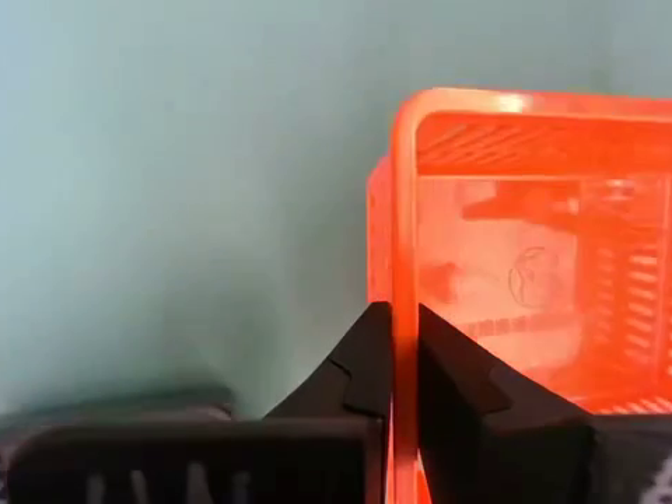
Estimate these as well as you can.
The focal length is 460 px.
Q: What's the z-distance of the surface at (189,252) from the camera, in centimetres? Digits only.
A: 16.5
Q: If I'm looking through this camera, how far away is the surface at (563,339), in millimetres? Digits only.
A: 172
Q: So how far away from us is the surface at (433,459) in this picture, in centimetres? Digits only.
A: 8.3
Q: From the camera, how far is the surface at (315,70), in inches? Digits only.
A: 6.3
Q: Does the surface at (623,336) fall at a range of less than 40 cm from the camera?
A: Yes
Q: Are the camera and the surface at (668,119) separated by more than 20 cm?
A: No
